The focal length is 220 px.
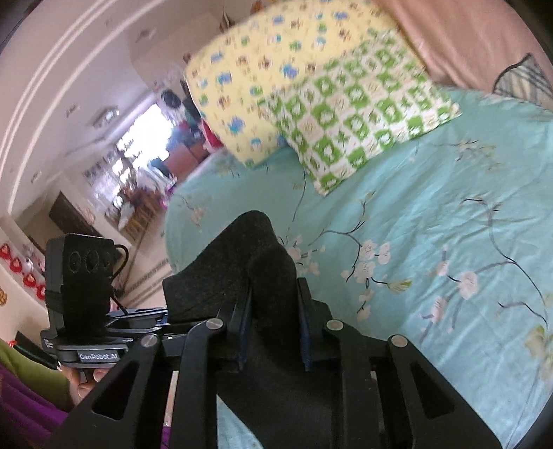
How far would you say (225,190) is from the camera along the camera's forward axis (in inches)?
19.47

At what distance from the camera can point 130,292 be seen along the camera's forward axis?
8.168 ft

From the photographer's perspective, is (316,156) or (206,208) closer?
(316,156)

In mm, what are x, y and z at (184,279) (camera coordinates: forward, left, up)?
(145, 68, -40)

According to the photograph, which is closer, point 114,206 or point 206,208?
point 206,208

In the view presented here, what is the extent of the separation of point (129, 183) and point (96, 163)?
934 mm

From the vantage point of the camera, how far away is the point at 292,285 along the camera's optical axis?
0.381 ft

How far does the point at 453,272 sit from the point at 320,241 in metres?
0.185

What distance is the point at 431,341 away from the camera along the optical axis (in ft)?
0.463

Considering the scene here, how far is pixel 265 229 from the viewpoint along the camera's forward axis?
0.454 feet

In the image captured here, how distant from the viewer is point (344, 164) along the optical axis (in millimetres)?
353

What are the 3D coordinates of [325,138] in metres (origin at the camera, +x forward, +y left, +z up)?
(0.345, -0.085, 0.148)

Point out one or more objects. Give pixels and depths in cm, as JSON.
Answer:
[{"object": "green checked pillow", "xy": [359, 119], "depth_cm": 32.4}, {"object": "yellow pillow", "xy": [254, 74], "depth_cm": 37.9}]

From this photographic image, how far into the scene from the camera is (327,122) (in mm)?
340

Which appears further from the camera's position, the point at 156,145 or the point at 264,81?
the point at 156,145

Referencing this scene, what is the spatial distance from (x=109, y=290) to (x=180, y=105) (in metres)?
2.836

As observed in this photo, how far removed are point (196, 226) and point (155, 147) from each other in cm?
387.0

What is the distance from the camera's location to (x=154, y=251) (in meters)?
2.855
